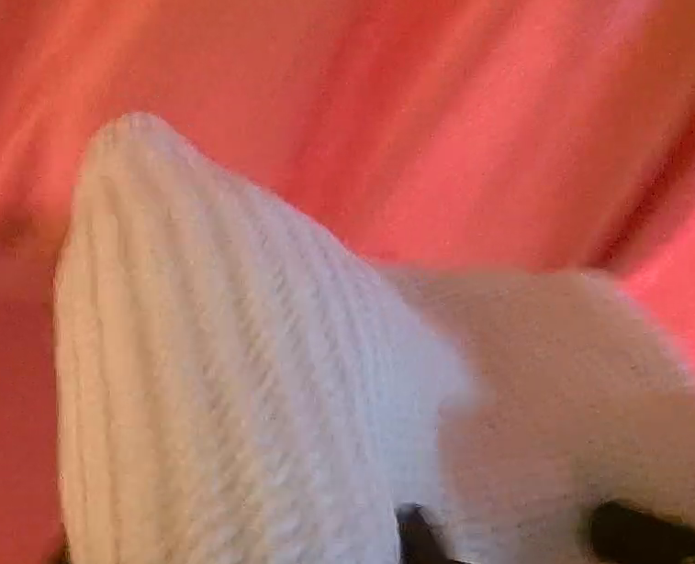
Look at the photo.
deeper object, the spot at (634,278) vs the spot at (62,89) - The spot at (634,278)
the spot at (659,134) → the spot at (139,89) length - 424 millimetres
the spot at (139,89) range from camera - 342 millimetres
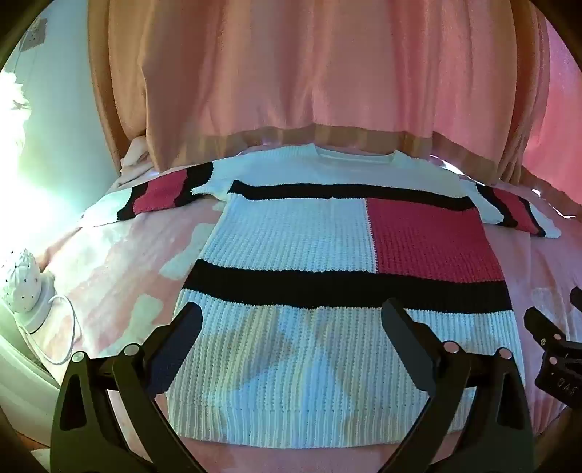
the spot at (370,275) → the spot at (411,247) length - 73 millimetres
the spot at (109,304) range from camera - 206 millimetres
